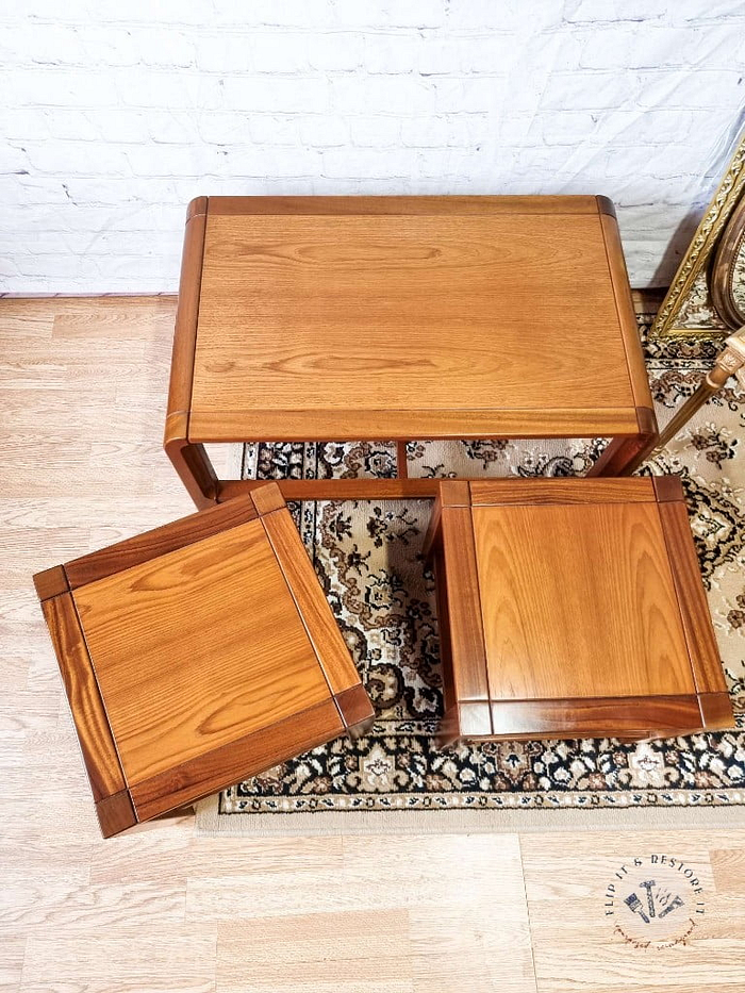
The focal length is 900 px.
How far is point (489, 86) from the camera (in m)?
1.67
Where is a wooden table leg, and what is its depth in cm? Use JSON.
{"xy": [191, 463], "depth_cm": 162.0}
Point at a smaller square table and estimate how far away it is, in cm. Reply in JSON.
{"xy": [197, 656], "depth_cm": 143.2}
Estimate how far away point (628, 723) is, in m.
1.44
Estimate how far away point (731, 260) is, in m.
1.93
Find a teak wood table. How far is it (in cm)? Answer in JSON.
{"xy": [403, 332], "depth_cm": 158.9}
